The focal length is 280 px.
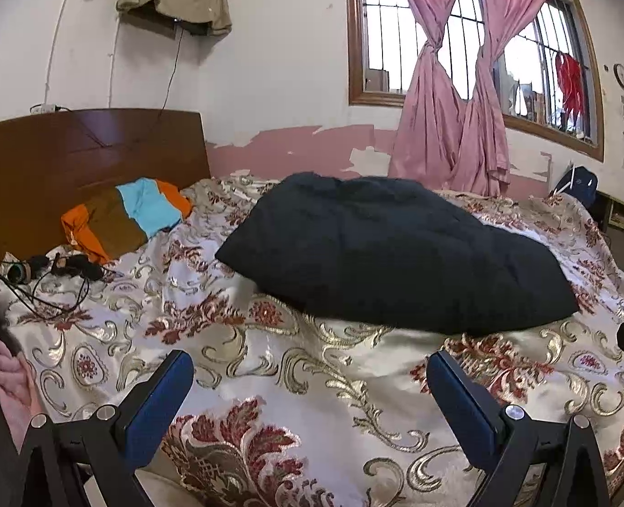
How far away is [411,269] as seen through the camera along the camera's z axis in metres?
0.305

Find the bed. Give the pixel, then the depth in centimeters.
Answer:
(269,394), 21.2 centimeters

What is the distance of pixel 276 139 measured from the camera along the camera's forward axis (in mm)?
1512

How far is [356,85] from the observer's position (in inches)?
51.65

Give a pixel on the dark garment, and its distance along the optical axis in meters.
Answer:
(396,257), 0.308 meters

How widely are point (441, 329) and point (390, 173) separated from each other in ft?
4.114

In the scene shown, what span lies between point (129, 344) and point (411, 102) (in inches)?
59.81

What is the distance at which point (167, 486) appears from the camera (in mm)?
136

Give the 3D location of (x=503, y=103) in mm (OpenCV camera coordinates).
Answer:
(1076, -869, 1151)

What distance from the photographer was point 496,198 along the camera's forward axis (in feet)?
3.975

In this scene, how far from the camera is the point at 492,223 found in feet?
2.174

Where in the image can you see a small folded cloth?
(128, 216)

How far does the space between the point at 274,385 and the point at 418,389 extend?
0.152 meters

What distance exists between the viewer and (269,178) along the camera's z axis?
1.599m

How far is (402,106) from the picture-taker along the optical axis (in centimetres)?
129.8

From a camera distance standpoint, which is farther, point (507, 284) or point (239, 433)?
point (507, 284)

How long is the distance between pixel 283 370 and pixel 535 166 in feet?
5.739

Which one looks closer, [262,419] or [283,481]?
[283,481]

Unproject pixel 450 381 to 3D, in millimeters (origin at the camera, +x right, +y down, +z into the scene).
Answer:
(48, 43, 81)

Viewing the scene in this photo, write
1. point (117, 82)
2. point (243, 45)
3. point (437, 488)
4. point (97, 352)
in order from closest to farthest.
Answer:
point (437, 488) < point (97, 352) < point (117, 82) < point (243, 45)
